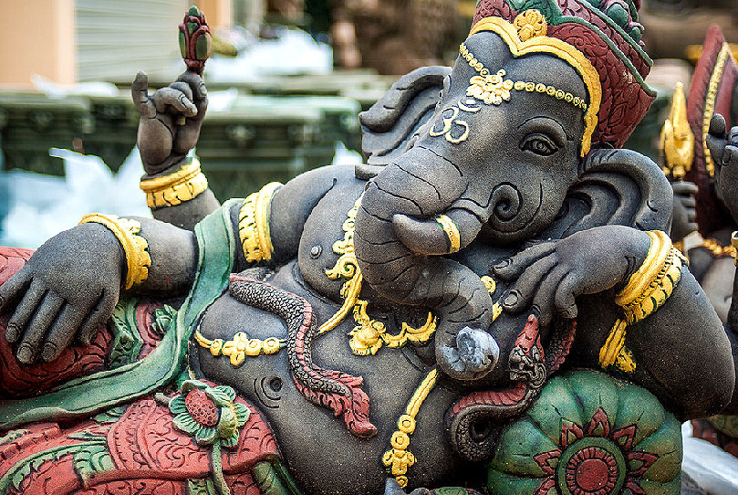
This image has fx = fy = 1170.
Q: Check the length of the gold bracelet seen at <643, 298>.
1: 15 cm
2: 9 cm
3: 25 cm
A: 1: 15 cm
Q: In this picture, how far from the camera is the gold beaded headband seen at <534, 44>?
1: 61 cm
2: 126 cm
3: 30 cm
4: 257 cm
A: 2: 126 cm
